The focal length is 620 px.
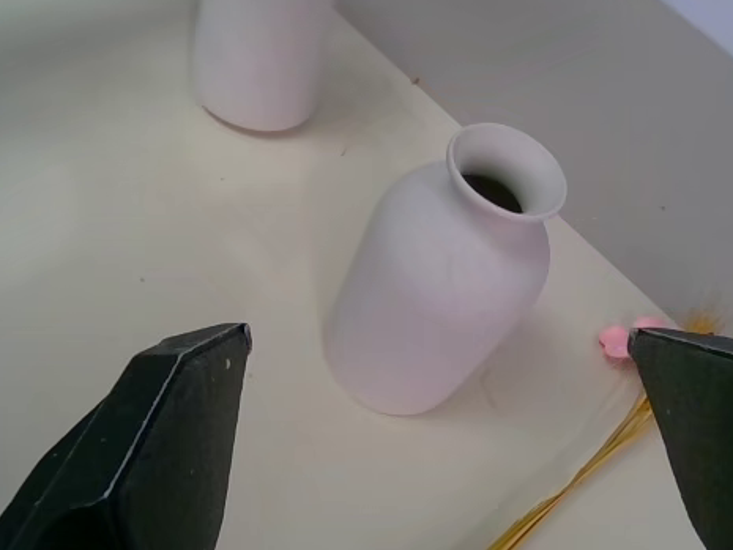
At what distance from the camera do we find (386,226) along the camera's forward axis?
25.0cm

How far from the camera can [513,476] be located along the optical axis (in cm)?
31.2

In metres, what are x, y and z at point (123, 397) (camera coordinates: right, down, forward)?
(-0.027, 0.014, 0.070)

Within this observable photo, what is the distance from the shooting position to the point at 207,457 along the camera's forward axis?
3.22 inches

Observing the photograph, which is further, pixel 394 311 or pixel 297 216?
pixel 297 216

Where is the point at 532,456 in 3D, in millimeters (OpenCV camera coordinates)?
(87, 95, 322)

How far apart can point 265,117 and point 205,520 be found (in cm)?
33.1

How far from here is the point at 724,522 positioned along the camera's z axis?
0.251 feet

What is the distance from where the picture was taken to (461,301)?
243 millimetres

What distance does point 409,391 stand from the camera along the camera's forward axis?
0.963 feet

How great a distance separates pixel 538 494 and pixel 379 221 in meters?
0.164

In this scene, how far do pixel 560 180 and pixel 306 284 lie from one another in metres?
0.159

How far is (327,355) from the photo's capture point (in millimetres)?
318

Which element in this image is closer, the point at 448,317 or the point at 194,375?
the point at 194,375

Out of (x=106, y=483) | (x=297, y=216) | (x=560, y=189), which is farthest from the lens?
(x=297, y=216)

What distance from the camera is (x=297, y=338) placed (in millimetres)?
324

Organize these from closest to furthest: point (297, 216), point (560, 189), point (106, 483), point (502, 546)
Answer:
point (106, 483), point (560, 189), point (502, 546), point (297, 216)

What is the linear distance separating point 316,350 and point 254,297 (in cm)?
4.3

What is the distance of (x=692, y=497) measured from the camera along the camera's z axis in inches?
3.30

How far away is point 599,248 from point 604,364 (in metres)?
0.099

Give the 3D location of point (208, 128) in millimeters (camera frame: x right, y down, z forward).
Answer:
(-96, -90, 386)

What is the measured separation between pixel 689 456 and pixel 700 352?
0.015 meters

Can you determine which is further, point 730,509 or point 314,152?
point 314,152
